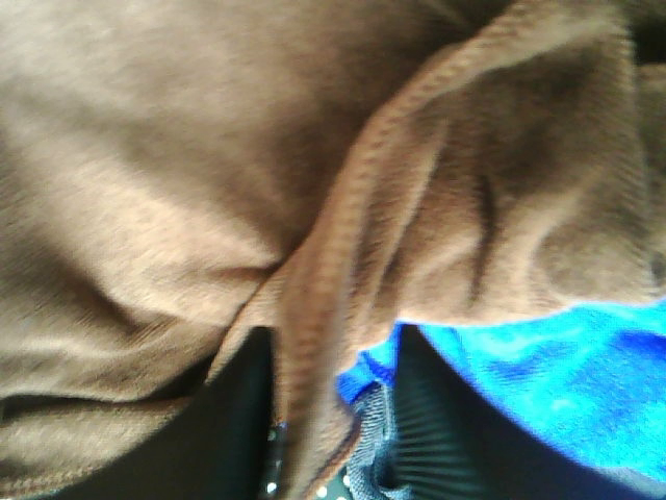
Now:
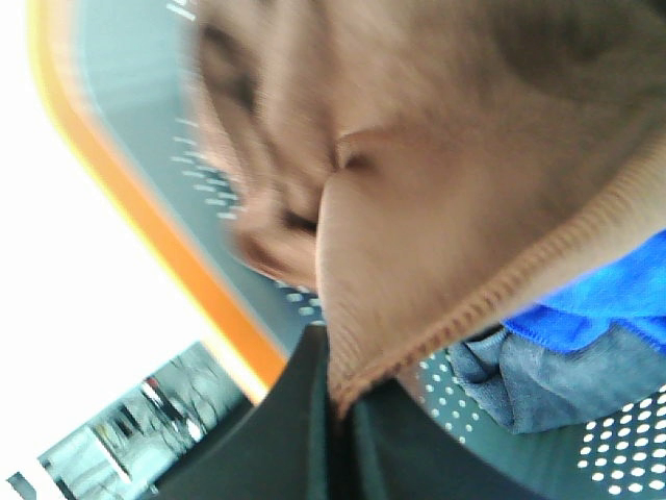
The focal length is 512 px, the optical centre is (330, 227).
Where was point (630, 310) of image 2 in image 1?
[612, 459]
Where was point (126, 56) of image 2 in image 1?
out of view
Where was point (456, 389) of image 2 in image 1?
out of view
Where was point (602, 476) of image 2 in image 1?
out of view
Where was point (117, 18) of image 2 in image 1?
out of view
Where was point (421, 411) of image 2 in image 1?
on the gripper
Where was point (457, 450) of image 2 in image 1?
on the gripper
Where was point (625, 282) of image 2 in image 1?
[599, 420]
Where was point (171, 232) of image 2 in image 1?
out of view
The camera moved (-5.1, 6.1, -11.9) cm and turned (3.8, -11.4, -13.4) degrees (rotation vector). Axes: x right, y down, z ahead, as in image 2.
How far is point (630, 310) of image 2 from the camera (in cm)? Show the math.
Match in image 1: (612, 459)
Lens distortion: small
With the camera's turn undone = (612, 459) rotated by (-3.8, 11.4, 13.4) degrees = (696, 621)
Disparity in y = 621 - 310 = 311 px
Pixels from centre = 621 - 227 = 394 px
Depth = (focal length * move down - pixels from centre * move ahead) / disparity = (512 * 6.1 - 394 * (-11.9)) / 311 = (3123.2 - (-4688.6)) / 311 = 7811.8 / 311 = 25.1 cm
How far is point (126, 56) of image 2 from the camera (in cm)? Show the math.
Match in image 1: out of view, so can't triangulate
Depth ≈ 29.0 cm
